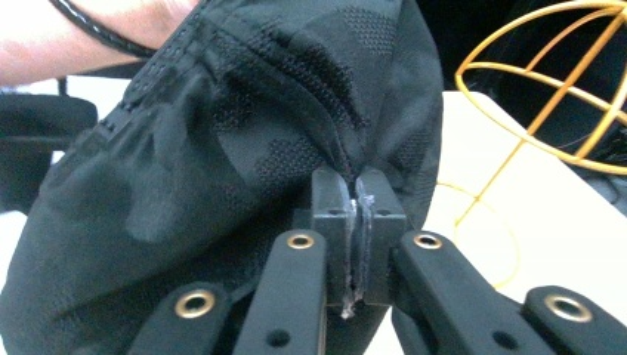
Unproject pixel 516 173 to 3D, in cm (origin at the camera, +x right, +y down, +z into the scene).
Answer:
(31.8, -0.5, 49.9)

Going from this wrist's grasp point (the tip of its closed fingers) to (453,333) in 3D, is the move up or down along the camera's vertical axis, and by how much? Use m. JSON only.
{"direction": "down", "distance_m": 0.018}

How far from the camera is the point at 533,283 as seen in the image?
35.6 centimetres

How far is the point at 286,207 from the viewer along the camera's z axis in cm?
10.9

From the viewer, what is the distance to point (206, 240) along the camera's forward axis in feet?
0.322

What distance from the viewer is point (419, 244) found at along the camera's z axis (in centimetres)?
7.0

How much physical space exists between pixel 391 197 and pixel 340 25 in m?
0.054

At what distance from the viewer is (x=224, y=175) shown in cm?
9.4

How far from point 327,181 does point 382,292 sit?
34 mm

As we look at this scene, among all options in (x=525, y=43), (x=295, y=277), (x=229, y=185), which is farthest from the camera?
(x=525, y=43)

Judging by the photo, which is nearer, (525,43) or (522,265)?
(522,265)

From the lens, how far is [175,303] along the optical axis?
0.187 feet

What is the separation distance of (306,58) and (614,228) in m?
0.566

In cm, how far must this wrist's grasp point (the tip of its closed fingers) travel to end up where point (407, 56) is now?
6.2

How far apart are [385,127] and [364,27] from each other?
0.037m

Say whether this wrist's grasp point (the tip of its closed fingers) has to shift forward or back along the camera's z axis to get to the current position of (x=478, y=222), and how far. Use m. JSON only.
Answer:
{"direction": "forward", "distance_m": 0.296}

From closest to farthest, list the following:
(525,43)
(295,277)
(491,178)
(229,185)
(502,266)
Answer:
(295,277) < (229,185) < (502,266) < (491,178) < (525,43)

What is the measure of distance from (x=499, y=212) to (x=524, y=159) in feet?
0.545

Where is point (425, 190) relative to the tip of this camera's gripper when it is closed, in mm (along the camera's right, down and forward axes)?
(40, -1, 28)

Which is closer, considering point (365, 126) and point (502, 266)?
point (365, 126)

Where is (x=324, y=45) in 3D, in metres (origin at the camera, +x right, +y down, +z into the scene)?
(0.003, -0.037, 0.091)

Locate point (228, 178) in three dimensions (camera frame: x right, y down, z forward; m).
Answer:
(-0.025, 0.000, 0.094)

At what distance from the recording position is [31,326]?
112 millimetres

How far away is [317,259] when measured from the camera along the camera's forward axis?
66mm

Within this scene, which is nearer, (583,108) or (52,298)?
(52,298)

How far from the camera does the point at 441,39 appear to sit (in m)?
1.354

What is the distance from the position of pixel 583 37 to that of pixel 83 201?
66.08 inches
